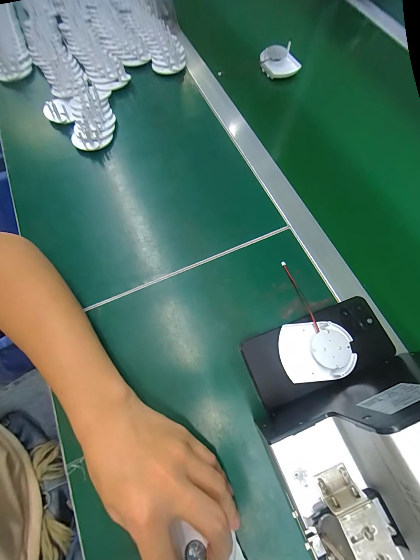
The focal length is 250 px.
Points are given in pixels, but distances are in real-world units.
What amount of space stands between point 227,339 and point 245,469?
0.127 metres

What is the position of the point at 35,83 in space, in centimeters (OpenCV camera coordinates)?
(-28.4, -32.0, 40.0)

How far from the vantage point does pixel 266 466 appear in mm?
243

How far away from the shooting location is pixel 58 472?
1.038 feet

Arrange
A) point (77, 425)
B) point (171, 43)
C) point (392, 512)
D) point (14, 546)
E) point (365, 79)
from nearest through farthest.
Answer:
point (392, 512), point (77, 425), point (14, 546), point (171, 43), point (365, 79)

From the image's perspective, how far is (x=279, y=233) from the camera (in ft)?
1.103

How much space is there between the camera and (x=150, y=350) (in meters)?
0.288

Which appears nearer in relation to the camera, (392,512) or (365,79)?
(392,512)

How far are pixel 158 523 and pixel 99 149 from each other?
1.425 ft

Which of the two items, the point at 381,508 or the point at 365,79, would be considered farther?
the point at 365,79

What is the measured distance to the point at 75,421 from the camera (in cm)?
21.2

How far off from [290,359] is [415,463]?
137 millimetres

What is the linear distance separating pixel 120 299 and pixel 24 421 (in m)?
0.233

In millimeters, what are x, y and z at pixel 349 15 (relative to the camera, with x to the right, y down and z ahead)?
(336, -637, 592)

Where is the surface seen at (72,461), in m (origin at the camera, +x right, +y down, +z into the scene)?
(-0.138, 0.182, 0.246)

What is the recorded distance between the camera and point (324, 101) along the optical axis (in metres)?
0.849

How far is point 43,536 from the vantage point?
282 millimetres

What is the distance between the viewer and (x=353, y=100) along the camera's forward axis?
2.804 feet

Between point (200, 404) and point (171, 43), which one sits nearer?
point (200, 404)

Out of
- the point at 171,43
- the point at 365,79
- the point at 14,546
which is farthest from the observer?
the point at 365,79

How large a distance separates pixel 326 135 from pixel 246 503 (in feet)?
3.872

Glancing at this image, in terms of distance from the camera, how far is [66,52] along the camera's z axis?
1.296ft

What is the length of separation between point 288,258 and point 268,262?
0.087 feet
